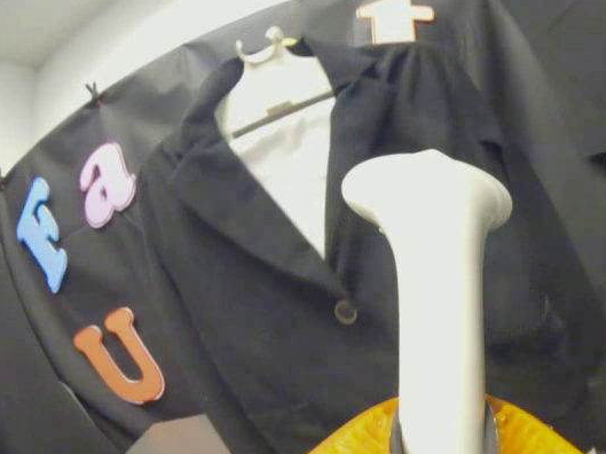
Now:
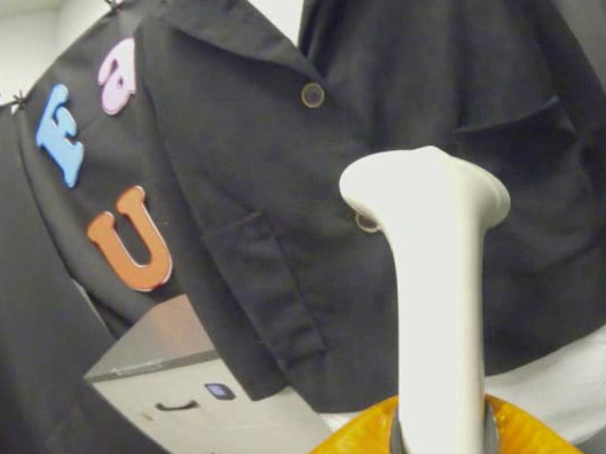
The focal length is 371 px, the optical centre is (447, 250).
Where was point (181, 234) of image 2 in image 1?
[218, 408]
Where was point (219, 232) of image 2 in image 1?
[261, 413]
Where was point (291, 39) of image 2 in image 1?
[313, 238]
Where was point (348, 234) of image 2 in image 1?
hidden
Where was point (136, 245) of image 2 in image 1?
[126, 362]
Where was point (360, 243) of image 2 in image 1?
hidden
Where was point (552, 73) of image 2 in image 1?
[548, 265]
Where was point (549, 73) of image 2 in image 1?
[546, 267]
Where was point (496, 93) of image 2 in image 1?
[505, 297]
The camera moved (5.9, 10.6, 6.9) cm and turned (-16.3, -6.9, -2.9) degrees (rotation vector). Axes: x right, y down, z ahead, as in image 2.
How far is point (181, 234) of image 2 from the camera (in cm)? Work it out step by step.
Same point in image 1: (218, 408)
Lens distortion: too large to triangulate
Estimated depth ~ 30.8 cm
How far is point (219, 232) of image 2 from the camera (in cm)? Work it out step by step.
Same point in image 1: (261, 413)
Lens distortion: too large to triangulate
Estimated depth ~ 30.3 cm
